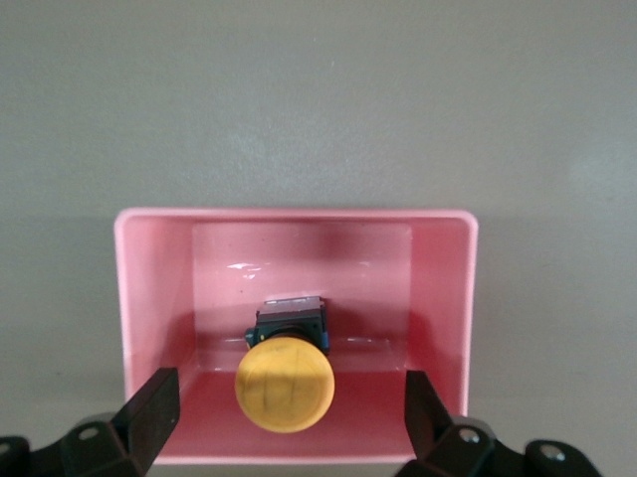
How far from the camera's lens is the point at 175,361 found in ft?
0.65

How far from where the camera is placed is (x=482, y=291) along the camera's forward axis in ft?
0.75

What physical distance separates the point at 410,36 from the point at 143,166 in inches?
6.46

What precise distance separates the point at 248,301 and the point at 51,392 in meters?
0.13

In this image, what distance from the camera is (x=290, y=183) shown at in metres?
0.22

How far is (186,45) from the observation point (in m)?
0.21

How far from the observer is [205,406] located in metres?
0.20

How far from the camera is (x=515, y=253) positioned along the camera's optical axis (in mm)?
225

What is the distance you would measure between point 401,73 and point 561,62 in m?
0.09

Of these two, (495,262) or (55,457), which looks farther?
(495,262)

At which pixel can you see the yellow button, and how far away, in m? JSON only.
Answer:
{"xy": [286, 382], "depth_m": 0.146}

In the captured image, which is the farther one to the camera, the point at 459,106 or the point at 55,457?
the point at 459,106

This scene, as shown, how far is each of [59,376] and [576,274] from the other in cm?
31.3

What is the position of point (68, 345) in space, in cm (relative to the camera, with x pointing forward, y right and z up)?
(22.3, -14.8, -6.2)

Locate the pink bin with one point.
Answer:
(296, 218)

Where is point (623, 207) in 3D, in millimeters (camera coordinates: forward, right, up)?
(224, 178, 19)

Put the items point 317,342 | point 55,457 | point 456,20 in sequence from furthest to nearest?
point 456,20 → point 317,342 → point 55,457

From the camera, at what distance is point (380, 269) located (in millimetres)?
223

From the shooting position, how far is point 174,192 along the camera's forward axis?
0.707 feet
